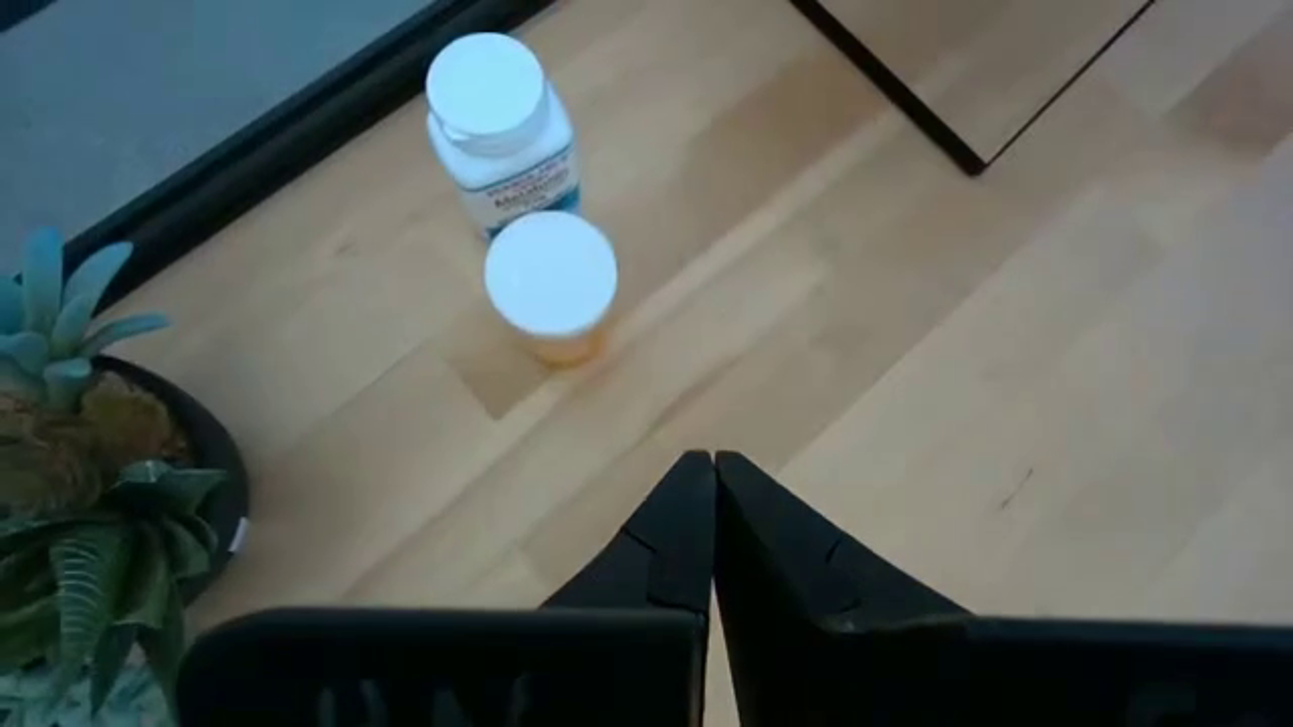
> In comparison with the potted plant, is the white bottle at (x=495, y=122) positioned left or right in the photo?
Right
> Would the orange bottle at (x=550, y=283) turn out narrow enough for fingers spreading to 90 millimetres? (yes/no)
Yes
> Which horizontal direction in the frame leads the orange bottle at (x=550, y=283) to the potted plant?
Left
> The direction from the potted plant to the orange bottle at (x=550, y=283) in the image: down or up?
Up
